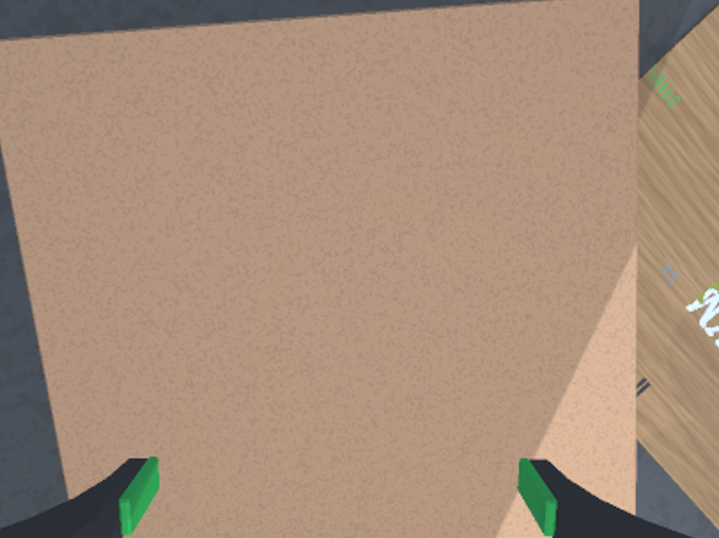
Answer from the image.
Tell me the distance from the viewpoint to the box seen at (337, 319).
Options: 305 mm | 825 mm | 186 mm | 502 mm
186 mm
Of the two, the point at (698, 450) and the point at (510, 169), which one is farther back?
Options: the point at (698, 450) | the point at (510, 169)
the point at (698, 450)
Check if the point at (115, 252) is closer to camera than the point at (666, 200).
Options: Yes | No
Yes
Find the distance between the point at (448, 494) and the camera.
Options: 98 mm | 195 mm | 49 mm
195 mm
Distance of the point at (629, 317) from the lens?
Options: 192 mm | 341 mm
192 mm
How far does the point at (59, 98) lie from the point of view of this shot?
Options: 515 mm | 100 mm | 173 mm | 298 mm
173 mm
